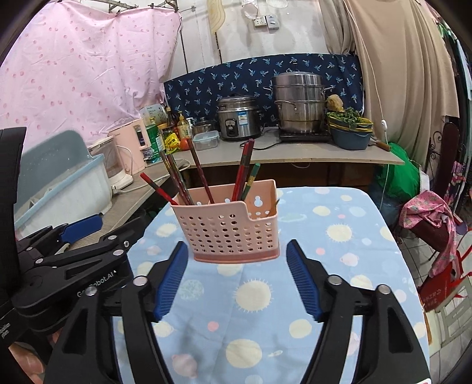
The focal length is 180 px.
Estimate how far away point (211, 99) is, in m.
1.173
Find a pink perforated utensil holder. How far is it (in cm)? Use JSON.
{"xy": [223, 232], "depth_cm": 31.7}
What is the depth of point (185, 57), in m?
1.076
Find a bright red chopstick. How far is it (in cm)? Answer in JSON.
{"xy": [143, 175], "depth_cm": 26.9}
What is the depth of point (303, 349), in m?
0.183
